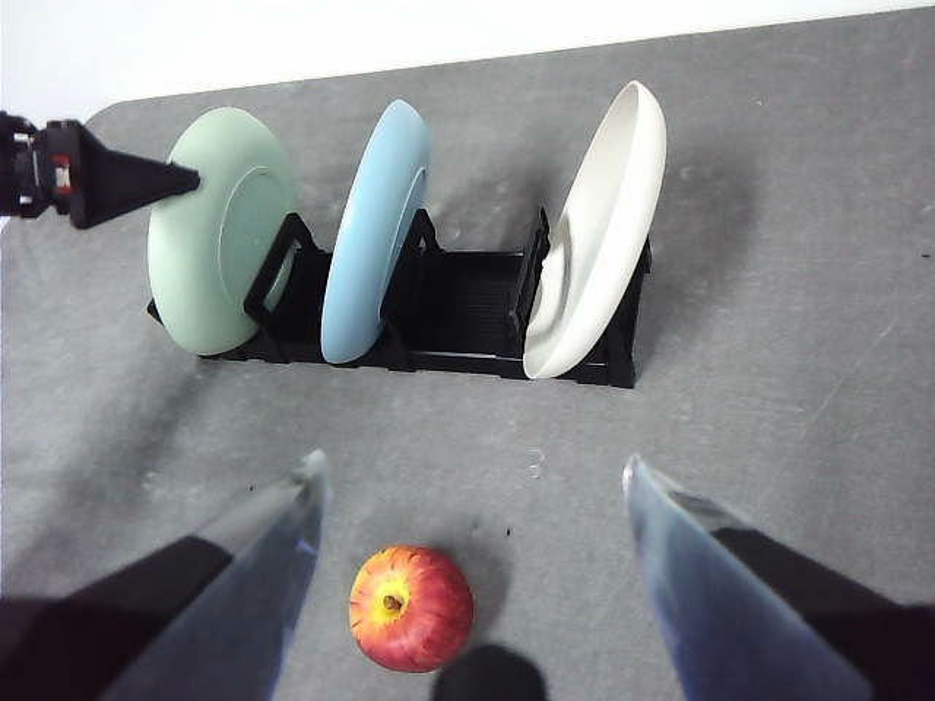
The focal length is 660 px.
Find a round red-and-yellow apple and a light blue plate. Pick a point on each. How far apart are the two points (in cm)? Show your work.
Round red-and-yellow apple: pixel (411, 612), depth ≈ 37.0 cm
Light blue plate: pixel (387, 190), depth ≈ 40.4 cm
Gap across the image ≈ 24.6 cm
Depth gap = 40.4 − 37.0 = 3.4 cm
Total distance = √(gap across the image² + depth gap²) = √(24.6² + 3.4²) = 24.8 cm
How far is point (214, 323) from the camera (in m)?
0.50
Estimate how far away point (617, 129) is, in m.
0.44
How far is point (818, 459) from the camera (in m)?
0.41
